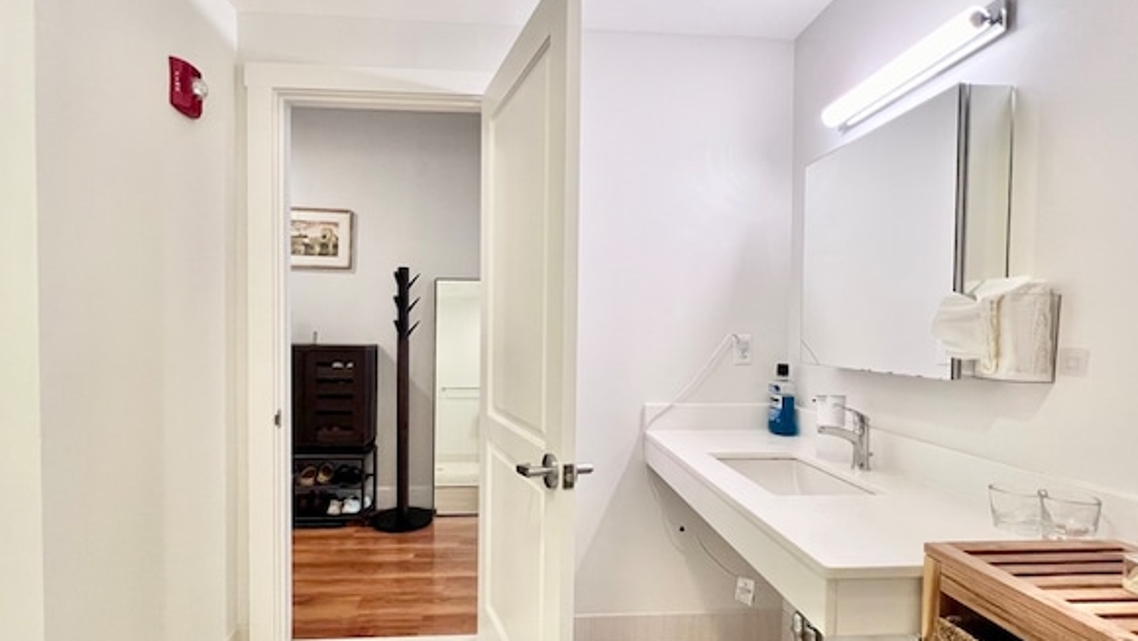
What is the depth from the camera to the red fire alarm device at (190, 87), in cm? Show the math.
Edge pixels: (187, 61), (188, 118)
Physical span across the line of sight: about 16.1 cm
Span in the image = sqrt((188 - 187)^2 + (118 - 61)^2) = 57 px
Focal length: about 670 px
Distance from the camera = focal length * physical span / span in the image = 670 * 16.1 / 57 = 189.2 cm
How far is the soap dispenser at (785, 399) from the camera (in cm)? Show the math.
Edge pixels: (783, 362), (782, 436)
Physical span across the line of sight: about 25.9 cm
Span in the image = sqrt((783 - 782)^2 + (436 - 362)^2) = 74 px
Distance from the camera = focal length * physical span / span in the image = 670 * 25.9 / 74 = 234.5 cm
